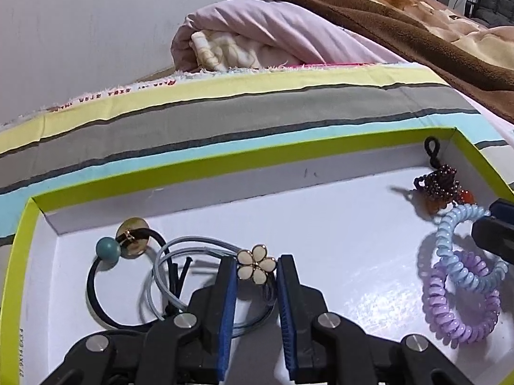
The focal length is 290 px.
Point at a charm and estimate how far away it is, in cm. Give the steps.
Pixel: (255, 266)
Endpoints: (256, 245), (257, 284)
Size in the image = √((257 − 256)² + (284 − 245)²) = 39 px
True size ≈ 1.7 cm
Distance = focal length × true size ÷ size in the image = 290 × 1.7 ÷ 39 = 12.6 cm
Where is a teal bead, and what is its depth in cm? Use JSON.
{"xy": [108, 249], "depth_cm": 12.7}
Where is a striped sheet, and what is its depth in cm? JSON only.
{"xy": [224, 115], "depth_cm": 21.7}
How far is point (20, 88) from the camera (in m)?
0.732
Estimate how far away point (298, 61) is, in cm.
43.8
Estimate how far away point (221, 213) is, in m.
0.156
